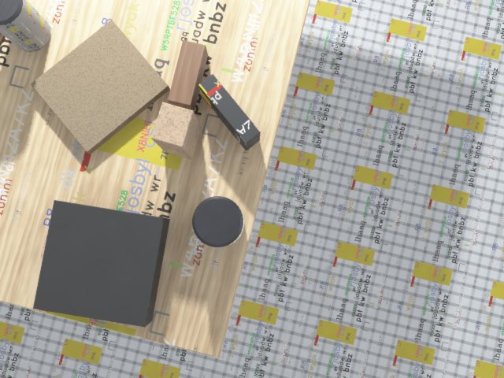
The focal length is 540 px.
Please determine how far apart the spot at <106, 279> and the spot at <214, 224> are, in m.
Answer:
0.190 m
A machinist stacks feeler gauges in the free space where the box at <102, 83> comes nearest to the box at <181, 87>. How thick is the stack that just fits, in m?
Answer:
0.010 m
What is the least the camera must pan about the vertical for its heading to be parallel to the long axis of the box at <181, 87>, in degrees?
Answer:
10°
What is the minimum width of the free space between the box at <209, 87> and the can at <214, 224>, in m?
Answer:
0.089 m
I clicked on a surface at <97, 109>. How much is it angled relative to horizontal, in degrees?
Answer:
0°
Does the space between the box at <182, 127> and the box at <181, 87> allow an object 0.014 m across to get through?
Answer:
yes
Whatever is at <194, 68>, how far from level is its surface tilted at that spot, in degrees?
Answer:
1°
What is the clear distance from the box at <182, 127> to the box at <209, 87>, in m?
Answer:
0.034 m
